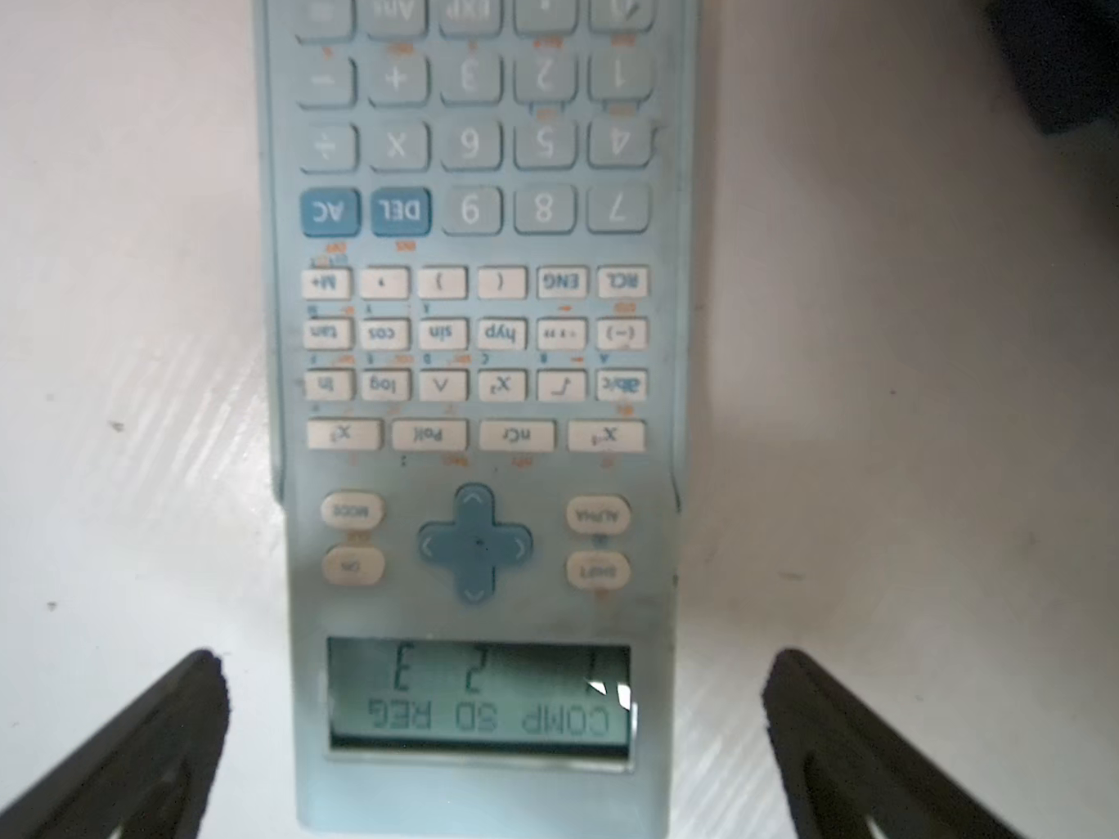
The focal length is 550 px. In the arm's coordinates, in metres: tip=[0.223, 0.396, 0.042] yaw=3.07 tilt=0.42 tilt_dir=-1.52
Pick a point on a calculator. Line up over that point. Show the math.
Calculator: at (475, 96)
Where the gripper would land: (486, 643)
Gap right in the image: about -0.002 m
Gap up in the image: about 0.095 m
Image right, in the arm's axes = (cos(yaw), sin(yaw)) = (cos(3.07), sin(3.07)) = (-0.997, 0.072)
Image up, in the arm's axes = (-sin(yaw), cos(yaw)) = (-0.072, -0.997)
Move = gap right * image right + gap up * image up = -0.002 * (-0.997, 0.072) + 0.095 * (-0.072, -0.997) = (-0.005, -0.095) m
Goal = tip + move = (0.223, 0.396) + (-0.005, -0.095) = (0.218, 0.301) m
Distance to move = sqrt((-0.005)^2 + (-0.095)^2) = 0.095 m
Already lined up (within 0.02 m)? 0.095 >= 0.02, so no
